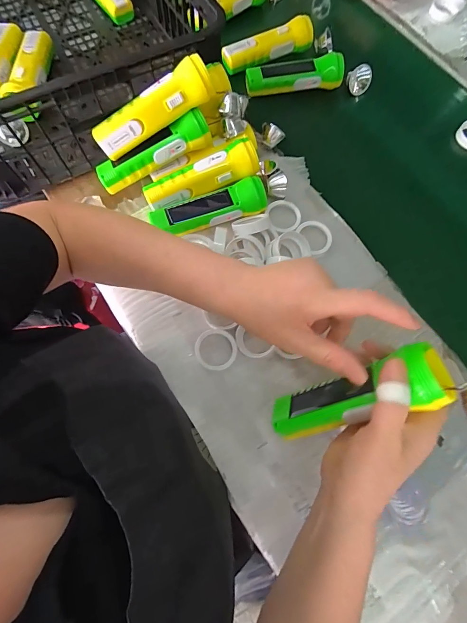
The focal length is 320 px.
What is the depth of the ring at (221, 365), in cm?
41.2
